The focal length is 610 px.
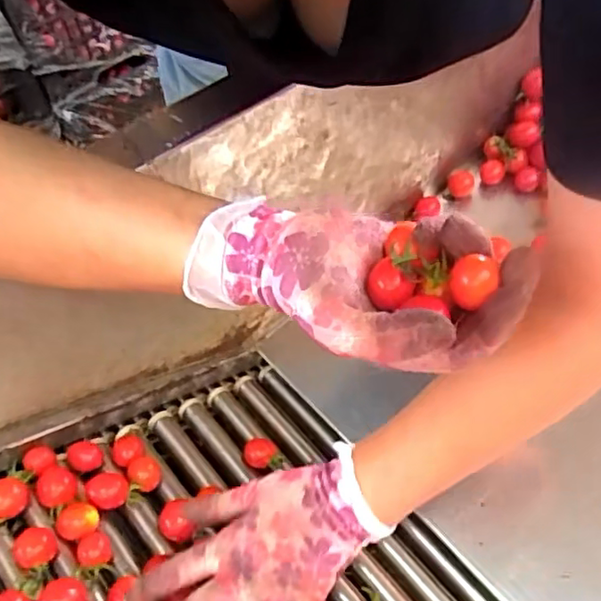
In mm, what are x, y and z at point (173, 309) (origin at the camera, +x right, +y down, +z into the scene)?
(-97, 9, 481)

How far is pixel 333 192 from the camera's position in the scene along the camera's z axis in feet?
1.831

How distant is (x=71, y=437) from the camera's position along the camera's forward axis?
1.709 ft

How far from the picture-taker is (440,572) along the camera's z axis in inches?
19.45

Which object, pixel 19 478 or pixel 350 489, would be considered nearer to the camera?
pixel 350 489

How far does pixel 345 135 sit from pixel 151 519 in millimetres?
347

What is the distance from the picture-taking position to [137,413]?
22.12 inches

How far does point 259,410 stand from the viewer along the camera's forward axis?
0.595m

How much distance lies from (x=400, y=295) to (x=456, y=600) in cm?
31.6

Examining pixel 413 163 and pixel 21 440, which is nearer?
pixel 21 440

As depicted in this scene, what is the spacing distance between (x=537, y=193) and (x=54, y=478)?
1.766ft

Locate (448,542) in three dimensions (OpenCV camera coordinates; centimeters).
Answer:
(12.2, 19.9, 48.0)

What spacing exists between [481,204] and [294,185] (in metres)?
0.266

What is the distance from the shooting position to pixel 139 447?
51.3 cm

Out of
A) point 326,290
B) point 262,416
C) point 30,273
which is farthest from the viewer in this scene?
point 262,416

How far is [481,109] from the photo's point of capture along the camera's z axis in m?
0.625

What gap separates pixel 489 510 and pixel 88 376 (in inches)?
13.67

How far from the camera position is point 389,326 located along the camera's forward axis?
0.271 metres

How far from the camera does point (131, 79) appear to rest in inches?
52.34

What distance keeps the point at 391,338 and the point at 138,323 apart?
0.867 ft

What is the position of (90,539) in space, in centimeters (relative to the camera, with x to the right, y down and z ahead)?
(-15.2, 17.4, 43.8)

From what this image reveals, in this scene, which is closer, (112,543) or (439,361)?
(439,361)

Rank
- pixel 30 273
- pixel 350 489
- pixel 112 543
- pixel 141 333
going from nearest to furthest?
pixel 30 273 < pixel 350 489 < pixel 112 543 < pixel 141 333
